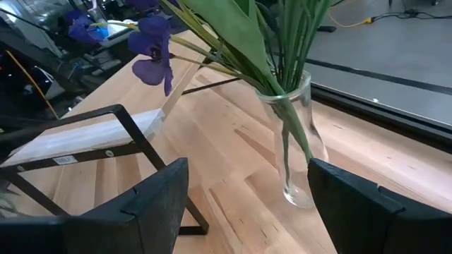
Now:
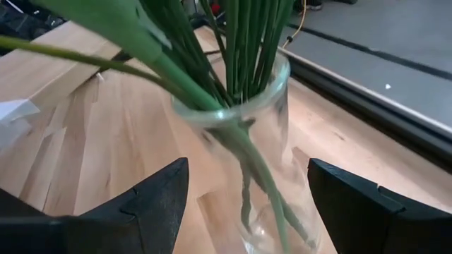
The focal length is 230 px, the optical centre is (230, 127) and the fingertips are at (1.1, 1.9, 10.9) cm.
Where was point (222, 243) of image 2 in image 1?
[270, 199]
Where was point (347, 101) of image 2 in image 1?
[343, 104]
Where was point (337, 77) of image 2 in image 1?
[331, 88]
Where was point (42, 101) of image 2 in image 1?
[166, 107]
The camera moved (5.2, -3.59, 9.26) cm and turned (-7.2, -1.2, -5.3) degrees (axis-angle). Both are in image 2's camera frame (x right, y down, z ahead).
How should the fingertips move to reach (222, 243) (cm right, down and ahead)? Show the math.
Match in image 1: (270, 199)
Lens distortion: small
With the camera's turn undone = (270, 199) rotated by (7.2, 1.2, 5.3) degrees = (268, 172)
Disparity in y = 172 - 243 = -71 px
Pixels from centre = 172 - 127 = 45 px
Depth = (focal length * move down - pixels from centre * move ahead) / disparity = (230 * (-3.59) - 45 * 9.26) / (-71) = (-825.7 - 416.7) / (-71) = -1242.4 / (-71) = 17.5 cm
Right of the camera: about -0.6 cm
Down from the camera: about 9.0 cm
From the fingertips = (right, down, depth) - fingertips = (-0.6, 9.0, 17.5) - (1.1, 1.9, 10.9) = (-1.7, 7.1, 6.6) cm
If I closed now, would that point be between the fingertips? no
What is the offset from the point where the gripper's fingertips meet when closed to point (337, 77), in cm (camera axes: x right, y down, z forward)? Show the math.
Match in image 1: (331, 88)
Lens distortion: small
With the camera's turn undone = (331, 88) rotated by (7.2, 1.2, 5.3) degrees = (344, 67)
Disparity in y = 67 - 77 = -10 px
Pixels from centre = 67 - 127 = -60 px
Depth = (focal length * move down - pixels from centre * move ahead) / disparity = (230 * (-3.59) - (-60) * 9.26) / (-10) = (-825.7 - (-555.6)) / (-10) = -270.1 / (-10) = 27.0 cm
Right of the camera = (x - centre x) * depth / focal length = (337 - 230) * 27.0 / 230 = 12.6 cm
Down from the camera = (y - centre y) * depth / focal length = (77 - 127) * 27.0 / 230 = -5.9 cm
From the fingertips = (right, down, depth) - fingertips = (12.6, -5.9, 27.0) - (1.1, 1.9, 10.9) = (11.5, -7.8, 16.1) cm
If I closed now, would that point be between the fingertips? no
